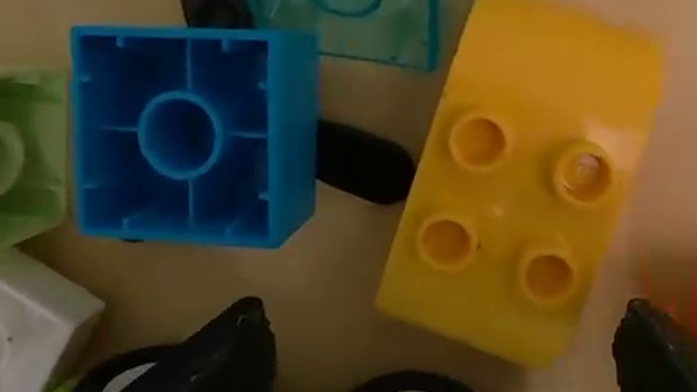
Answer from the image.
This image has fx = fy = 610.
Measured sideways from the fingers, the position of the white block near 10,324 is 3.2 inches to the left.
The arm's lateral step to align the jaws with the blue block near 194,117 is 1.5 inches to the left.
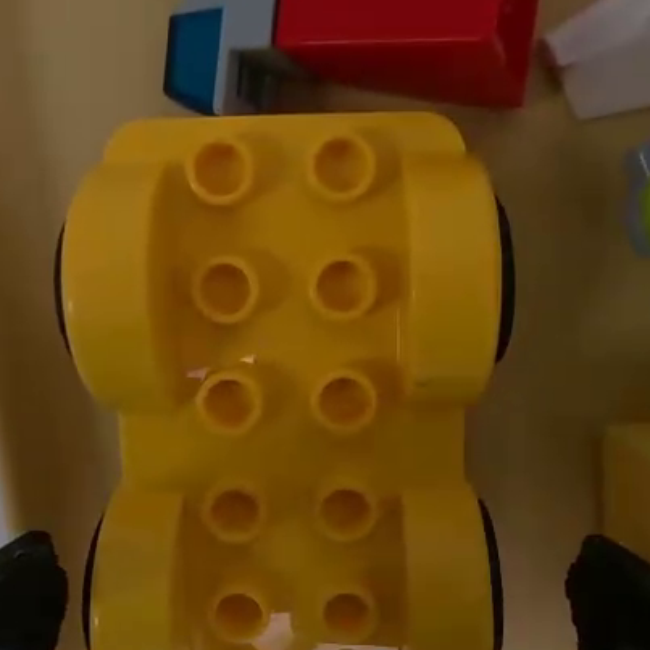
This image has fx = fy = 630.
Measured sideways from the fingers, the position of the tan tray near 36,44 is 1.9 inches to the left.
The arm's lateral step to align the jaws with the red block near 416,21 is 0.5 inches to the right.
